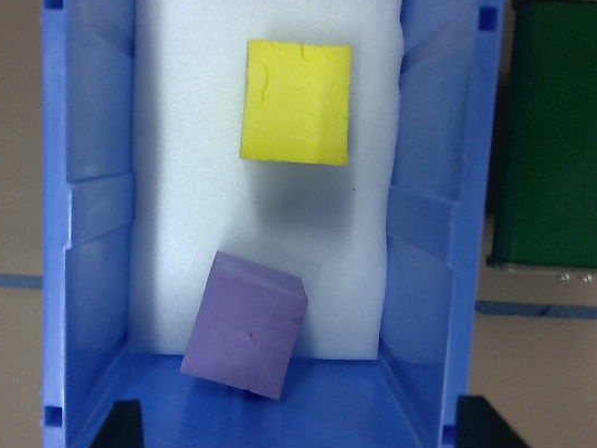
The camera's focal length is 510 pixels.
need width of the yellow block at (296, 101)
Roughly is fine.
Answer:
2 in
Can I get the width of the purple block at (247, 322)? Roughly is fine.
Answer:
2 in
